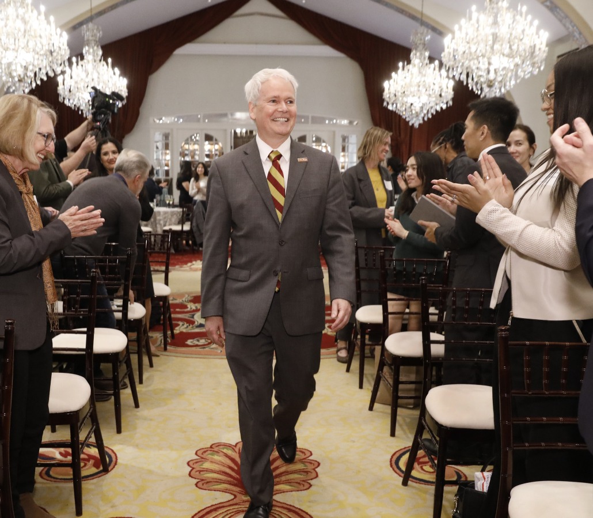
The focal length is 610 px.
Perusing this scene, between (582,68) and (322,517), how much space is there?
6.22 feet

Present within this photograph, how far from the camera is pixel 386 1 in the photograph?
10211 mm

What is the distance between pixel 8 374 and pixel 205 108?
12.1 m

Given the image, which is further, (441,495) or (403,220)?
(403,220)

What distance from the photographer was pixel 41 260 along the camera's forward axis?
203 centimetres

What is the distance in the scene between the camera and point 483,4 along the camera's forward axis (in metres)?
8.94

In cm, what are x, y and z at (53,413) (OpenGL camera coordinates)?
(-95, -60, -239)

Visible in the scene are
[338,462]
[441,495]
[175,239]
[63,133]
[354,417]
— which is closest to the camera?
[441,495]

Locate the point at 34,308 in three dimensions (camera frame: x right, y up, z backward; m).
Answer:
(-0.89, -0.17, -2.07)

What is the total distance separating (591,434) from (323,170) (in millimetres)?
1527

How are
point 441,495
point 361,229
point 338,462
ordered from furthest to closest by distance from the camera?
1. point 361,229
2. point 338,462
3. point 441,495

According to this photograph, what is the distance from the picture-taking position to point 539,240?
67.2 inches

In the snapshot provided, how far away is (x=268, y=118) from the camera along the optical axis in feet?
7.52

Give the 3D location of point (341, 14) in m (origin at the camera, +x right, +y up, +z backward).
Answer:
(0.89, 4.89, -12.26)

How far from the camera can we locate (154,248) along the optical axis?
5.56 metres

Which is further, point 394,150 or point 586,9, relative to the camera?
point 394,150

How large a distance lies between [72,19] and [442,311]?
9059 mm

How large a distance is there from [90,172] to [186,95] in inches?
372

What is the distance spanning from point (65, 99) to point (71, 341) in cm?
886

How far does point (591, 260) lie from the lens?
1.10m

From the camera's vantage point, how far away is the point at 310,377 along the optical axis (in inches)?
98.0

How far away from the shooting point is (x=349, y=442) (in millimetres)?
3207

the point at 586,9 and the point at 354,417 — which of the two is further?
the point at 586,9
